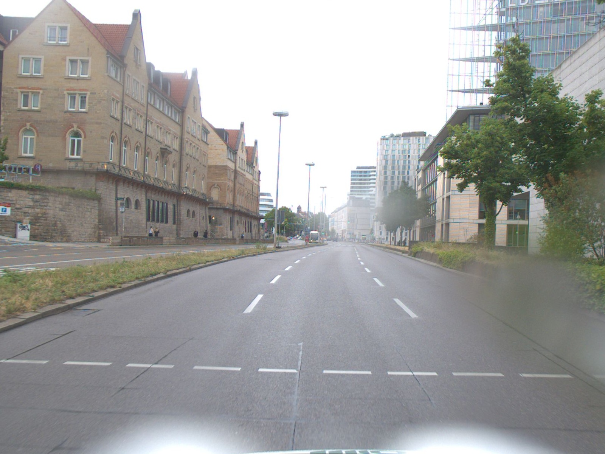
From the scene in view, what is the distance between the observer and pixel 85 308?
36.1 ft

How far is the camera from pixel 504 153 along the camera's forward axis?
112 feet

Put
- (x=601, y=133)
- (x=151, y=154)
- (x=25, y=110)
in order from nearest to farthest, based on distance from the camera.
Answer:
(x=601, y=133) → (x=25, y=110) → (x=151, y=154)

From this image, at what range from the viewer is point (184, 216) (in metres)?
78.5

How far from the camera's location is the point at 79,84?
55.3 meters

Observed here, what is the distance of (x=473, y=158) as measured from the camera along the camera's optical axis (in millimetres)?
35167

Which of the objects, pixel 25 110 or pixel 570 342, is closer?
pixel 570 342

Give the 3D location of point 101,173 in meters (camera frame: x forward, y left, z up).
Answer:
(54.15, 17.54, 4.50)

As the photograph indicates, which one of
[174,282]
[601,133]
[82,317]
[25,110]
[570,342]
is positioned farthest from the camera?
[25,110]

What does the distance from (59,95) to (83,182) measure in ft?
26.1

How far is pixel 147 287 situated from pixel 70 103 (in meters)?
45.6

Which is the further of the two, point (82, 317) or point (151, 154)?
point (151, 154)

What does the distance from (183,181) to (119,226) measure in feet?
69.9

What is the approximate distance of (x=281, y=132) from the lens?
184ft

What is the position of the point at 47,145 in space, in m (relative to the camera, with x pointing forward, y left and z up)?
(55.51, 22.79, 6.91)

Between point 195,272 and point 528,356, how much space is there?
14.0 metres

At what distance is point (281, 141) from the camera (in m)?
56.1

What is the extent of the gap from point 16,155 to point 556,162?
158ft

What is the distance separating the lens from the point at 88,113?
55.2 metres

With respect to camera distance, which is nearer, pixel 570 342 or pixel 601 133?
pixel 570 342

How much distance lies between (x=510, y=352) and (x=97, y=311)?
681 centimetres

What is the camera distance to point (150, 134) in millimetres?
67365

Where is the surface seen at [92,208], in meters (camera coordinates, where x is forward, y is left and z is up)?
(52.96, 17.92, 1.50)
